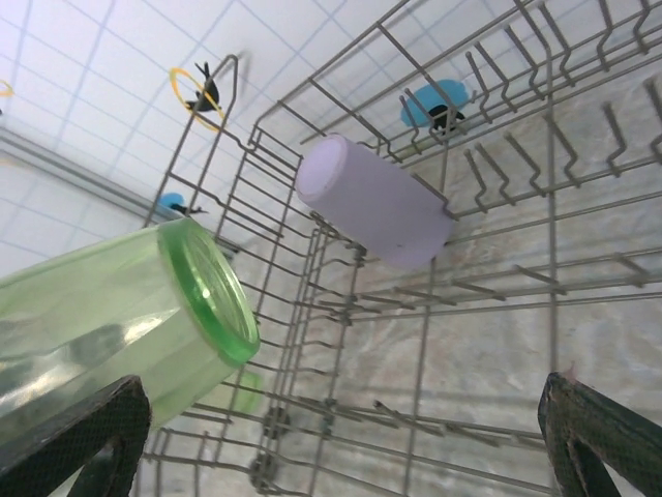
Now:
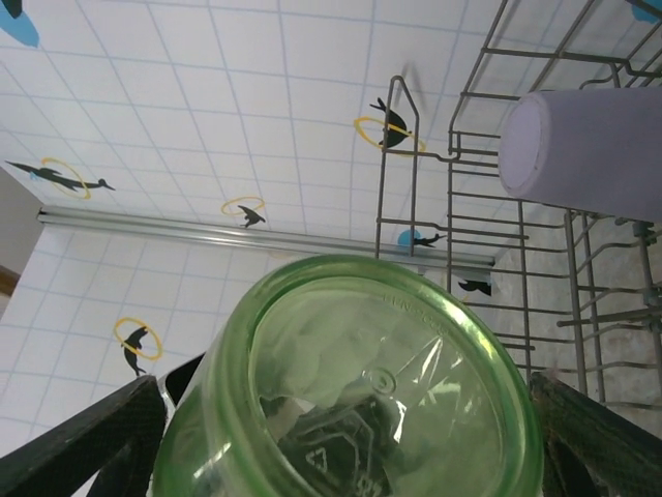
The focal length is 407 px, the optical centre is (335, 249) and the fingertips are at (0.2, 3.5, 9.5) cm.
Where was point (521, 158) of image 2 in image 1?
[317, 176]
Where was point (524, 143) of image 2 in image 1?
[323, 166]
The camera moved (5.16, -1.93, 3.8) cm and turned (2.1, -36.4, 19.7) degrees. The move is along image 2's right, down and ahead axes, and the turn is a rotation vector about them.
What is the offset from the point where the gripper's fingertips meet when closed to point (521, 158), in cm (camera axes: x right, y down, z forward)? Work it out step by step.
In image 1: (317, 176)
Lens distortion: small
Corrected for the turn = (317, 176) rotated by (-2.1, 36.4, -19.7) degrees = (573, 142)
Parallax in x = 573 - 521 = 52 px
Pixels from centre = 573 - 335 = 238 px
Depth = (focal length * move right - pixels from centre * move ahead) / parallax = (407 * 5.16 - 238 * 3.8) / 52 = (2100.12 - 904.4) / 52 = 1195.72 / 52 = 23.0 cm
Right of the camera = (x - centre x) * depth / focal length = (521 - 335) * 23.0 / 407 = 10.5 cm
Down from the camera = (y - centre y) * depth / focal length = (158 - 249) * 23.0 / 407 = -5.1 cm
From the fingertips = (right, down, depth) - fingertips = (10.5, -5.1, 23.0) - (0.2, 3.5, 9.5) = (10.3, -8.6, 13.5) cm
Between the fingers? no
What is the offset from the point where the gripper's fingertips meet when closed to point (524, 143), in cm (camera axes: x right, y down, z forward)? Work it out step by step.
In image 1: (323, 166)
Lens distortion: small
Corrected for the turn = (323, 166) rotated by (-2.1, 36.4, -19.7) degrees = (576, 128)
Parallax in x = 576 - 524 = 52 px
Pixels from centre = 576 - 335 = 241 px
Depth = (focal length * move right - pixels from centre * move ahead) / parallax = (407 * 5.16 - 241 * 3.8) / 52 = (2100.12 - 915.8) / 52 = 1184.32 / 52 = 22.8 cm
Right of the camera ≈ 10.7 cm
Down from the camera ≈ -6.0 cm
From the fingertips = (right, down, depth) - fingertips = (10.7, -6.0, 22.8) - (0.2, 3.5, 9.5) = (10.5, -9.5, 13.3) cm
Between the fingers? no
